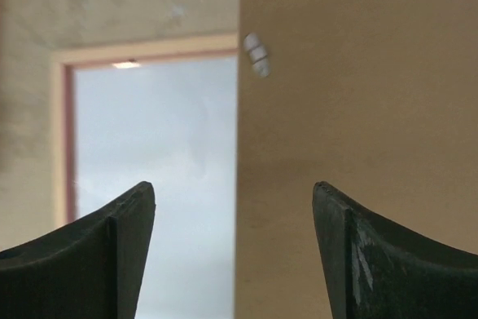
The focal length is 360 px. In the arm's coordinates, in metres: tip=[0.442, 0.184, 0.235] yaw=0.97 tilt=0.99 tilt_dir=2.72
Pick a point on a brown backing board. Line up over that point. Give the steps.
Brown backing board: pixel (406, 108)
Going straight down, the gripper lands at: (292, 182)
Error right in the image ≈ 0.084 m
Error up in the image ≈ 0.045 m
Image right, in the arm's axes = (cos(yaw), sin(yaw)) = (cos(0.97), sin(0.97)) = (0.565, 0.825)
Image up, in the arm's axes = (-sin(yaw), cos(yaw)) = (-0.825, 0.565)
Move = error right · image right + error up · image up = 0.084 · (0.565, 0.825) + 0.045 · (-0.825, 0.565) = (0.010, 0.095) m
New position = tip + move = (0.442, 0.184) + (0.010, 0.095) = (0.452, 0.279) m
Distance to move = √(0.010² + 0.095²) = 0.096 m
Lined up to begin with (within 0.02 m)? 0.096 ≥ 0.02, so no
